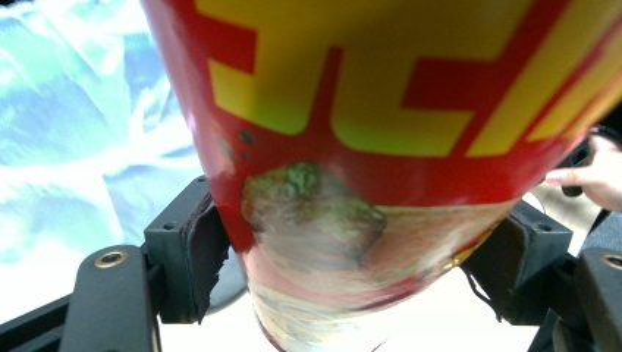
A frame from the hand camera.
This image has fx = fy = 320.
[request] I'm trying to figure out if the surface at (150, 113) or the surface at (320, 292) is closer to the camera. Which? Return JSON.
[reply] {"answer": "surface at (320, 292)"}
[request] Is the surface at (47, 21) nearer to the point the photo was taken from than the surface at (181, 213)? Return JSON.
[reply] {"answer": false}
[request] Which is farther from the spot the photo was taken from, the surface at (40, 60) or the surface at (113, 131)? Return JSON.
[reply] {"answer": "surface at (113, 131)"}
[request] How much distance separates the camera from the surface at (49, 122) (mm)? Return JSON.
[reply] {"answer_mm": 286}
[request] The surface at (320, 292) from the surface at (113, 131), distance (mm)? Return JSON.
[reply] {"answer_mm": 352}
